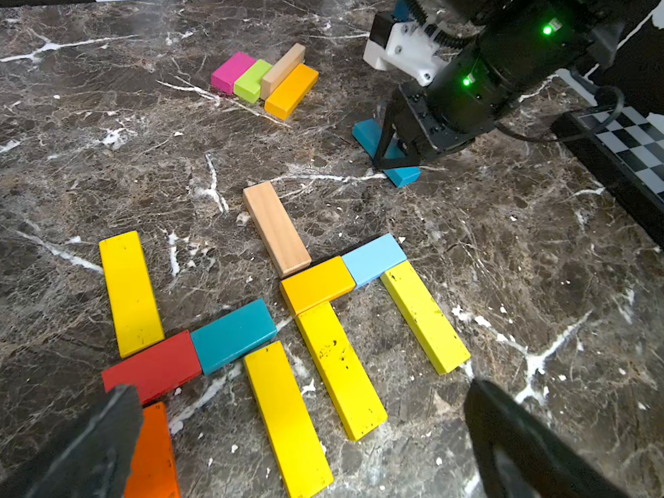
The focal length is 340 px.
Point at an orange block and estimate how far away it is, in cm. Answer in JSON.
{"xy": [154, 470], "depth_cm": 20.6}
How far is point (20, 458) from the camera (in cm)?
20.7
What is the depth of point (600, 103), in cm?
60.2
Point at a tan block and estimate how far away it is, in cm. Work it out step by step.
Location: (275, 228)
Edge pixels: (254, 185), (297, 271)
Apparent span = √((297 − 254)² + (271 − 185)²) = 96 px
Real span ≈ 9.0 cm
Depth = focal length × real span ÷ apparent span = 340 × 9.0 ÷ 96 = 31.9 cm
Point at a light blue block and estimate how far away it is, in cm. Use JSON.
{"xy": [374, 258], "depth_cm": 31.2}
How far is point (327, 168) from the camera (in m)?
0.378
